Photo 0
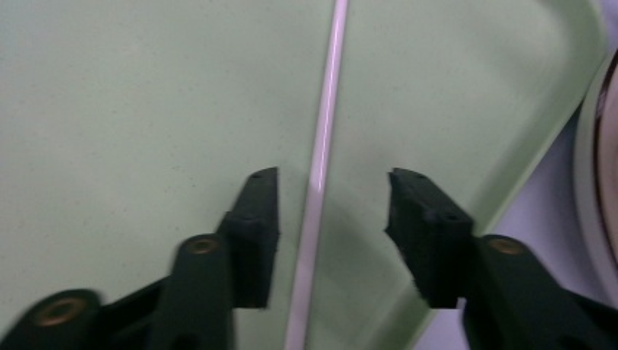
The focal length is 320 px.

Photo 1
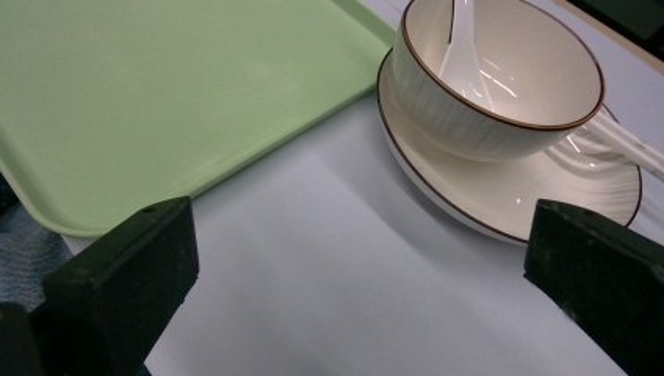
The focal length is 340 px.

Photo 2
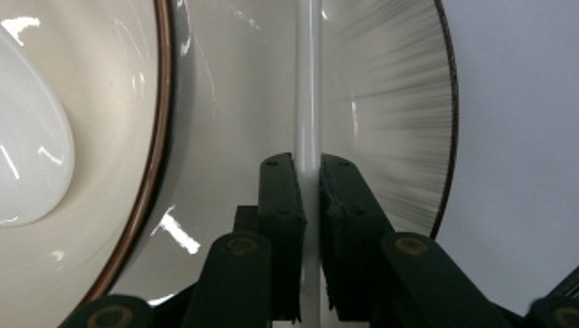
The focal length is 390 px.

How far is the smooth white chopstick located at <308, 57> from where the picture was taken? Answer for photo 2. about 91 mm
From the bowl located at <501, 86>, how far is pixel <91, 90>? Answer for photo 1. about 260 mm
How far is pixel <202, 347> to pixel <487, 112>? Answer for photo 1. about 166 mm
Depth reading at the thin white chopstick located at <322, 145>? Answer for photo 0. about 122 mm
